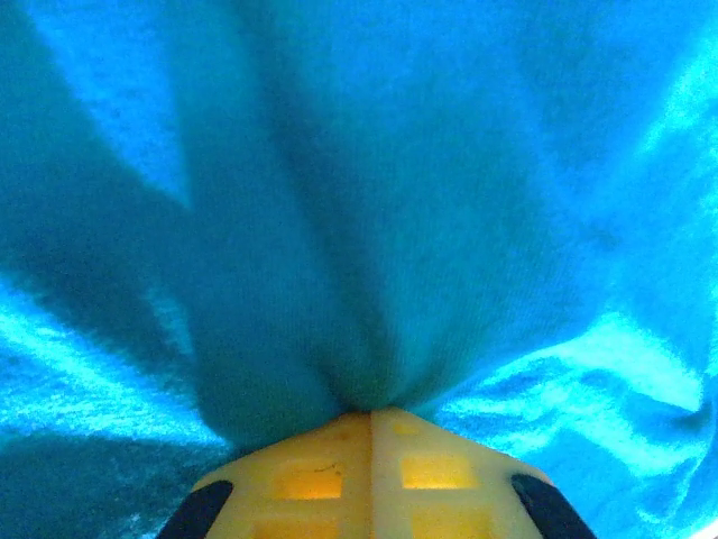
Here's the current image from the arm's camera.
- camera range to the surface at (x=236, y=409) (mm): 77
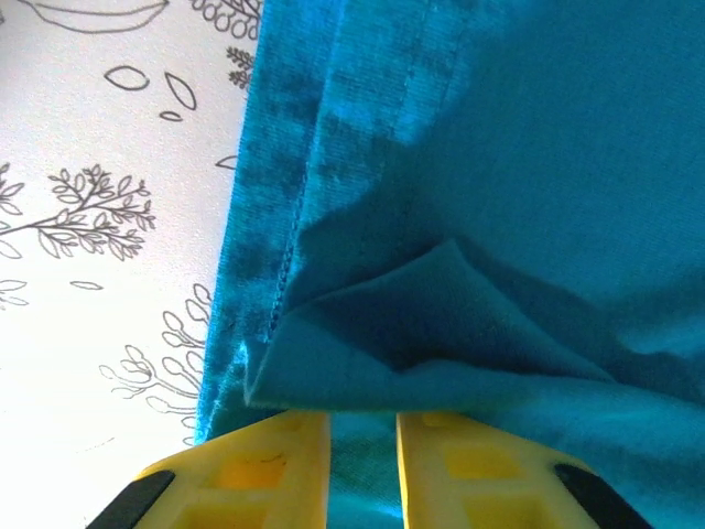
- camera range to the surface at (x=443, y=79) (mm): 74
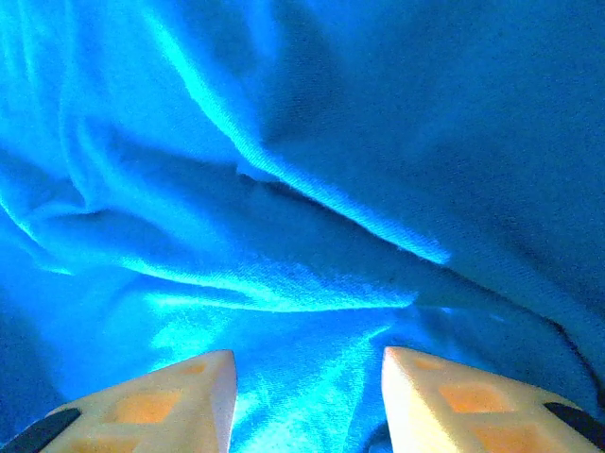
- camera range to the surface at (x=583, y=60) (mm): 70
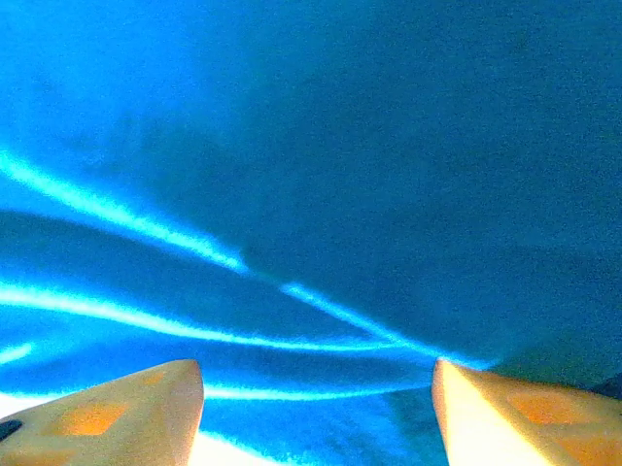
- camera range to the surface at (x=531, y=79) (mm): 64
